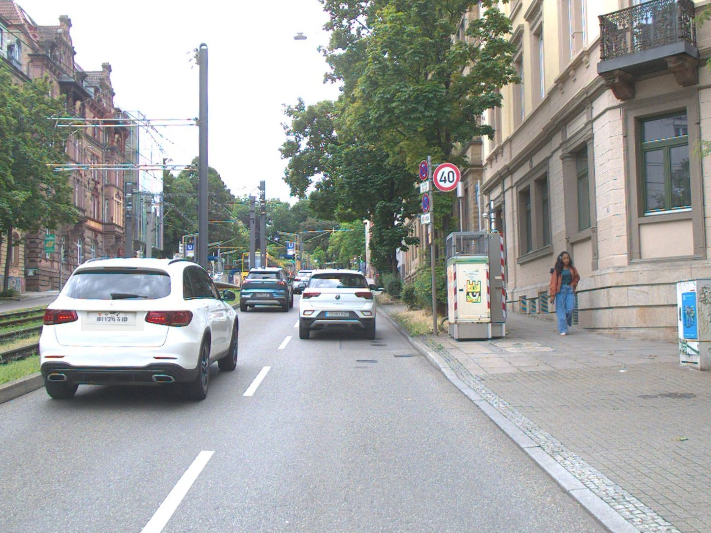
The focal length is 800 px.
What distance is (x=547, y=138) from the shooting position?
65.6ft

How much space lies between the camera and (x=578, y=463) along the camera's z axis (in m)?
6.33

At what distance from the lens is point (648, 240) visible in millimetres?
15255

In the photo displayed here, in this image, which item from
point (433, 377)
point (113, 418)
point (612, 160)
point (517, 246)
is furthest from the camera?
point (517, 246)

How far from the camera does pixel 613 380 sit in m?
10.6

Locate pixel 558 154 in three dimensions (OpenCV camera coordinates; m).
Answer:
(4.93, -2.60, 19.35)

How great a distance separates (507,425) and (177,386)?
11.2 feet

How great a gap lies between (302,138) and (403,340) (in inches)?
866

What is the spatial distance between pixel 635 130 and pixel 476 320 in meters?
4.67

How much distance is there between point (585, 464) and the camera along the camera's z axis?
20.6 feet

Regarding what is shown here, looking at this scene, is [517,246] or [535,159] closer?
[535,159]

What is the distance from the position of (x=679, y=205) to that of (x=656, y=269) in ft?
4.44

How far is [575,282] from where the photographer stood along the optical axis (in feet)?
54.0

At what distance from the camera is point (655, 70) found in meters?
14.8

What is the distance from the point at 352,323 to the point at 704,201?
739 centimetres

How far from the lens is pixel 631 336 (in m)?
15.2

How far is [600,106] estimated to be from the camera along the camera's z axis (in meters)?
16.3

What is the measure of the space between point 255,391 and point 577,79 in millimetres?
11135

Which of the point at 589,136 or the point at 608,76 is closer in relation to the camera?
the point at 608,76

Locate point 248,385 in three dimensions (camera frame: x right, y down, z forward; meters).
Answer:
(-1.47, 1.55, 10.92)

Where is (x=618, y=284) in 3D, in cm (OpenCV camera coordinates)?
(510, 33, 1543)

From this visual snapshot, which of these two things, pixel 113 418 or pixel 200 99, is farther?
pixel 200 99

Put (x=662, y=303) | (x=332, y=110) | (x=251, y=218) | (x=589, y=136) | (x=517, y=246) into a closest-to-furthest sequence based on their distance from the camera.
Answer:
(x=662, y=303) < (x=589, y=136) < (x=517, y=246) < (x=332, y=110) < (x=251, y=218)
